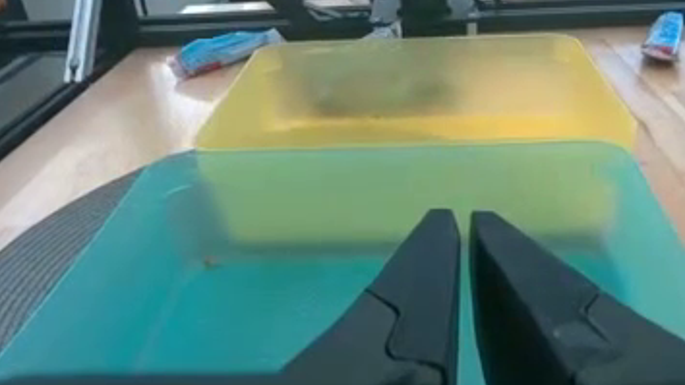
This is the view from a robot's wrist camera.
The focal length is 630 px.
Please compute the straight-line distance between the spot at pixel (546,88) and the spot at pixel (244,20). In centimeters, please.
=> 41.7 cm
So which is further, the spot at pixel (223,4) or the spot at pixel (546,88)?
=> The spot at pixel (223,4)
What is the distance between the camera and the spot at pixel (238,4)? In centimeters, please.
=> 83.9 cm
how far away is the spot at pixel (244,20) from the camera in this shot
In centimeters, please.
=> 77.4 cm
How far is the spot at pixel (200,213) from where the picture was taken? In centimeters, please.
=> 36.3 cm
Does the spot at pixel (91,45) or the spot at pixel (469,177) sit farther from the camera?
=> The spot at pixel (91,45)
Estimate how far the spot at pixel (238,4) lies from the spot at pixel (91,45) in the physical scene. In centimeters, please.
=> 21.5 cm
